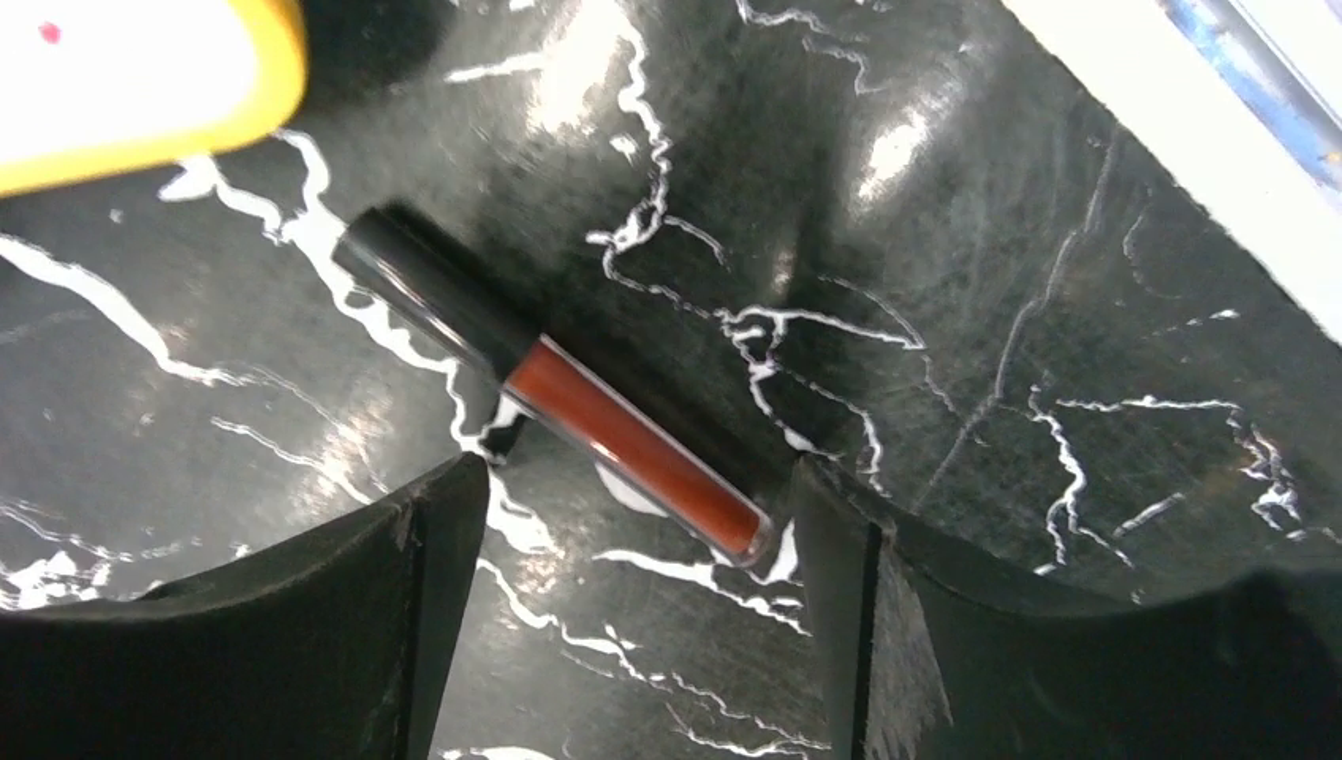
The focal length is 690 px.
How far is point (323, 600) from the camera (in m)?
0.079
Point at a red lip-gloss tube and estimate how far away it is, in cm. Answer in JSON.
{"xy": [402, 268], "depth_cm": 12.9}
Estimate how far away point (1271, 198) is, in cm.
13.9
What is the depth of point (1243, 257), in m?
0.128
